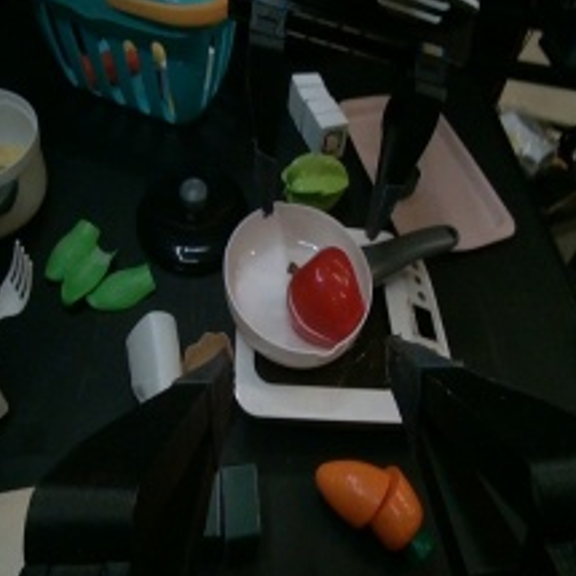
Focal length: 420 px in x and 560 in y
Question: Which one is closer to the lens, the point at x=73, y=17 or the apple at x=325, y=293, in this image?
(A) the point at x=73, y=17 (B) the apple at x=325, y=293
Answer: B

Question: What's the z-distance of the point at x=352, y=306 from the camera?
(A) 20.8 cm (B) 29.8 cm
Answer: B

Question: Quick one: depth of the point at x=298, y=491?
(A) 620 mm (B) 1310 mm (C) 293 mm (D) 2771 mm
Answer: C

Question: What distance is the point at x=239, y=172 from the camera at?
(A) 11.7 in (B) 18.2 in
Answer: B

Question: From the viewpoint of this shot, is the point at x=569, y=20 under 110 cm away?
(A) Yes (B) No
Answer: A

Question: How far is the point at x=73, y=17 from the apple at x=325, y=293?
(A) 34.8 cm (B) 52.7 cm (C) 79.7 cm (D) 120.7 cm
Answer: A

